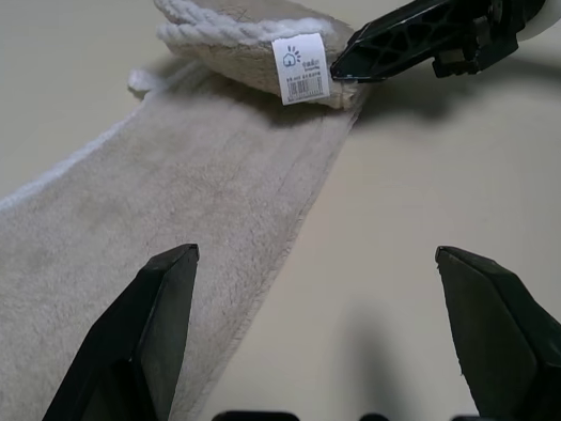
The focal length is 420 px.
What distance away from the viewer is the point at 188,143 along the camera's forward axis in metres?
0.242

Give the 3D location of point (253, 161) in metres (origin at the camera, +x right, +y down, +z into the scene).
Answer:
(-0.015, -0.026, 0.232)

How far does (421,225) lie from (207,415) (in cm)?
13.3

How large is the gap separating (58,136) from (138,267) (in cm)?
11.6

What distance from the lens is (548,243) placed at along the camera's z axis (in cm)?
20.8

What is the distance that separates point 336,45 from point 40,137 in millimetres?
180

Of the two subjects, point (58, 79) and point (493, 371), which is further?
point (58, 79)

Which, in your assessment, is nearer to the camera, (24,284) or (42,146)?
(24,284)

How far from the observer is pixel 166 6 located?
0.257 metres

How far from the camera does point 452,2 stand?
0.762 ft

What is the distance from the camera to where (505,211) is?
222 millimetres

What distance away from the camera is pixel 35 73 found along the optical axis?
0.292 m

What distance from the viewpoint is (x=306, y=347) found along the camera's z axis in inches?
6.43

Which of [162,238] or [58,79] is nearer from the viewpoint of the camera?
[162,238]

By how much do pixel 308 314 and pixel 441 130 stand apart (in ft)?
0.535

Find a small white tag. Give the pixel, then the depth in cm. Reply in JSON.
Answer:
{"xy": [299, 67], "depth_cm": 23.6}

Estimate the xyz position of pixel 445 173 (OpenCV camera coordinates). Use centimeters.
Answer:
(9.4, -2.1, 24.1)

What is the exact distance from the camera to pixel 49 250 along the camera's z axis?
0.185 meters
